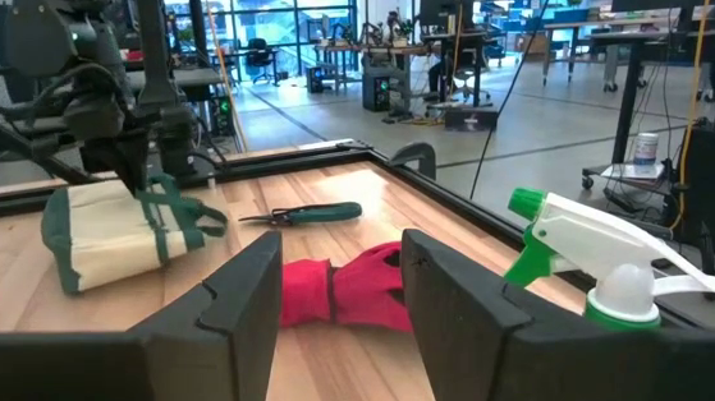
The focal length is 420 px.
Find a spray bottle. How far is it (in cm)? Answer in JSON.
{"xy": [583, 239], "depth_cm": 19.6}
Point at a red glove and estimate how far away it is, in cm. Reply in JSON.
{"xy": [358, 289], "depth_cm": 34.9}
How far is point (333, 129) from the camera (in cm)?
457.4
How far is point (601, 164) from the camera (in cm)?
309.0
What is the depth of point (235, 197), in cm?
68.3
